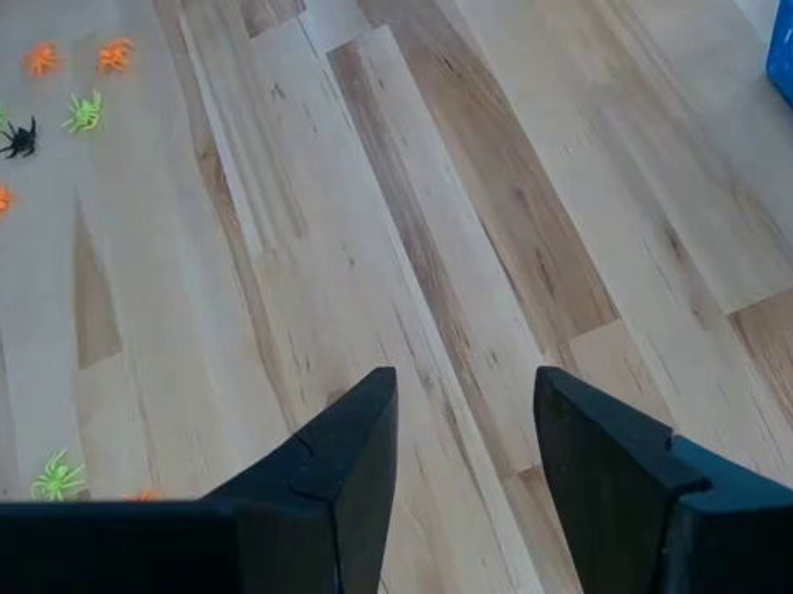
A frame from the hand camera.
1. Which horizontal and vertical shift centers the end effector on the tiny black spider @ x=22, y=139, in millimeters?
The alignment correction needed for the tiny black spider @ x=22, y=139 in the end effector's frame is 300 millimetres left and 28 millimetres up.
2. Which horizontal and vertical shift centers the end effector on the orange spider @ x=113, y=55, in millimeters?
The alignment correction needed for the orange spider @ x=113, y=55 in the end effector's frame is 235 millimetres left and 85 millimetres up.
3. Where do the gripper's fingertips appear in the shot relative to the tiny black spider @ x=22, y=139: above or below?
The gripper's fingertips appear below the tiny black spider @ x=22, y=139 in the shot.
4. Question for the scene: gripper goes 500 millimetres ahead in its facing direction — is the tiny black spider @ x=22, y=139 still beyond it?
No
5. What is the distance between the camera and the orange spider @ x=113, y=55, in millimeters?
From the lens, the orange spider @ x=113, y=55 is about 385 millimetres away.
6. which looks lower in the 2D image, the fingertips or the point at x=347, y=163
The fingertips are lower in the 2D image.
